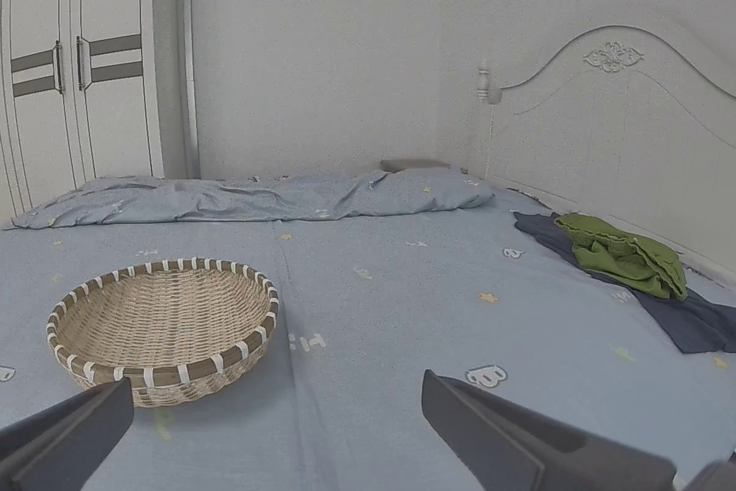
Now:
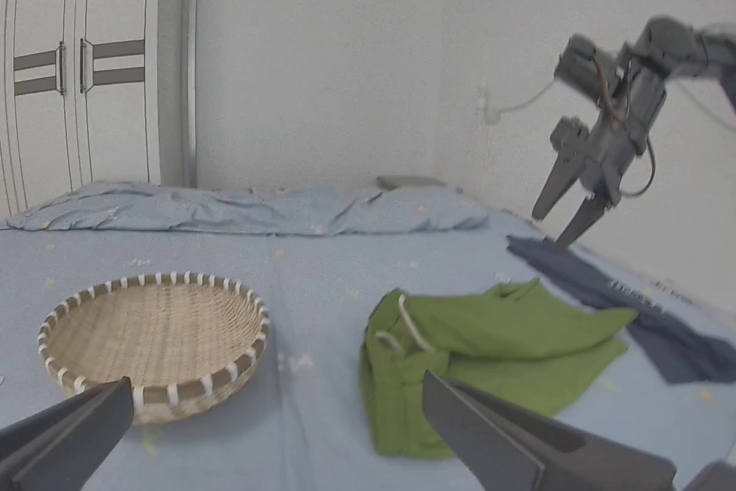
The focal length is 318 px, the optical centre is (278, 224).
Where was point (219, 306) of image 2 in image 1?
[228, 290]
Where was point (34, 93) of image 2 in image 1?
[33, 94]
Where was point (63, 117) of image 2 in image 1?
[63, 117]
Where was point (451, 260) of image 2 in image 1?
[459, 238]
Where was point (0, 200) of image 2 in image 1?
[5, 202]
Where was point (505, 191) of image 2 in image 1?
[510, 169]
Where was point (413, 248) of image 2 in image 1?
[420, 228]
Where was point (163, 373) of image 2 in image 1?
[174, 357]
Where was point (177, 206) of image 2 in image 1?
[181, 197]
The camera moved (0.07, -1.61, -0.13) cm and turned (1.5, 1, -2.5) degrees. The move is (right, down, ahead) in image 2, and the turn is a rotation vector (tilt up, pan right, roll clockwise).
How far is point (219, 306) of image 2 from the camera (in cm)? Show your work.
In image 1: (228, 290)
Lens distortion: small
Without the rotation = (228, 290) rotated by (-1.5, -1, 2.5) degrees = (219, 297)
Disparity in y = 297 - 306 = -9 px, too small to triangulate
Depth ≈ 47.3 cm
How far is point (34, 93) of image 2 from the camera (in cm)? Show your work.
In image 1: (33, 94)
Lens distortion: too large to triangulate
Depth ≈ 117.9 cm
